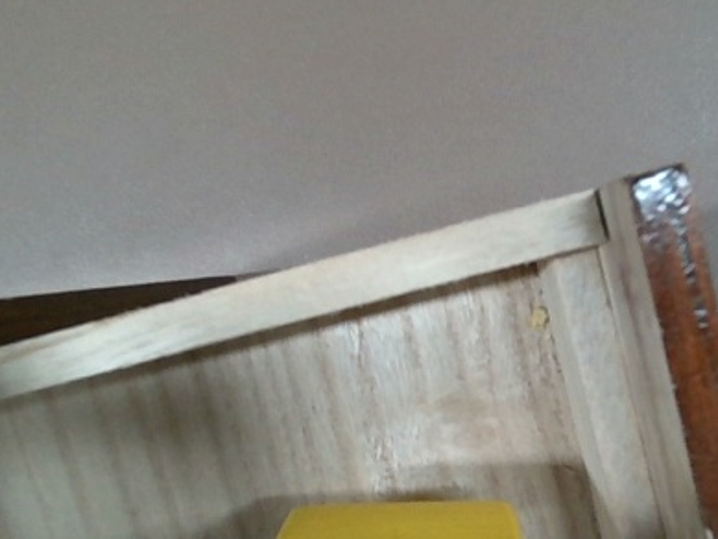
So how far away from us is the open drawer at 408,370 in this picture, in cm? 15.9 cm.
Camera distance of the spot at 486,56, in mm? 287 mm.
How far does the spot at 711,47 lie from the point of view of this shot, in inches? 10.6 in.
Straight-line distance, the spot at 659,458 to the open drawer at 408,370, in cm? 5.9 cm.
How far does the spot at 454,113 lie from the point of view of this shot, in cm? 29.1 cm.
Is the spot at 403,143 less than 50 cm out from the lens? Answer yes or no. Yes.
